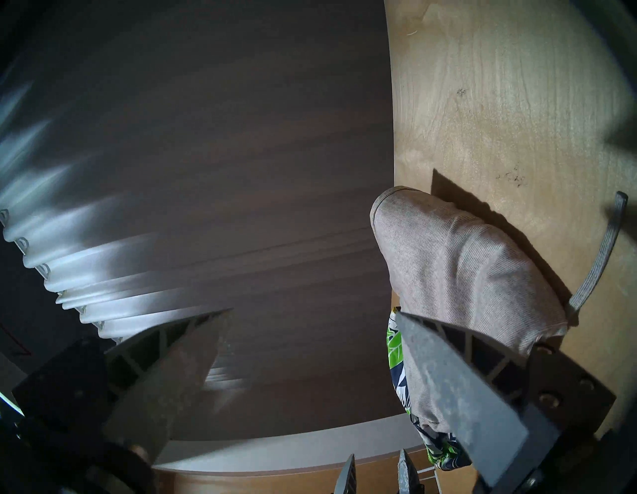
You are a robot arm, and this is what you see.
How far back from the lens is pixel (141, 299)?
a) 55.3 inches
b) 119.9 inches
a
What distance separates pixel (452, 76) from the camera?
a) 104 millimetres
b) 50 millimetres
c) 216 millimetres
c
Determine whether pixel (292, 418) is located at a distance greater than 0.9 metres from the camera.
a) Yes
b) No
a
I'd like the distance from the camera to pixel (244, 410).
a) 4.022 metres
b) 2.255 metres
b
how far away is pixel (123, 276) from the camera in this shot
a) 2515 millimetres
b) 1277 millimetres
b
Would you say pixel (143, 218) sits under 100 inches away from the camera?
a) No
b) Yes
b
